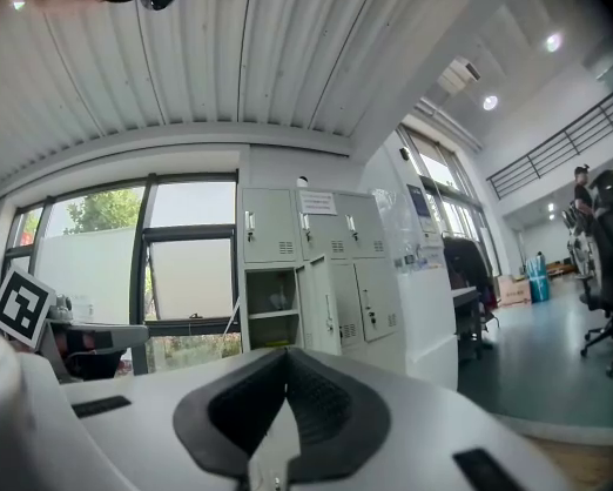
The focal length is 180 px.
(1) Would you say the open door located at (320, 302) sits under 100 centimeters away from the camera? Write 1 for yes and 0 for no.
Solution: 1
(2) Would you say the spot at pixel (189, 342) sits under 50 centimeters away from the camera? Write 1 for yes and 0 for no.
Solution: 0
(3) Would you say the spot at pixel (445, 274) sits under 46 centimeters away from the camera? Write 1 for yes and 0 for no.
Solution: 0
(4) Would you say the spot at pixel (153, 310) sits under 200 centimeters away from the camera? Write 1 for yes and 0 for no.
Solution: 1
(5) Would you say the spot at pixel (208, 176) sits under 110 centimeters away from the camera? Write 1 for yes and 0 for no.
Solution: 0
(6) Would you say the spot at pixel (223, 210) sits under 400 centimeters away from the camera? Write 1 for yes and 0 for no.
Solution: 1
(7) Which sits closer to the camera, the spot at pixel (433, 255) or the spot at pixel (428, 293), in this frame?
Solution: The spot at pixel (428, 293), by the look of it.
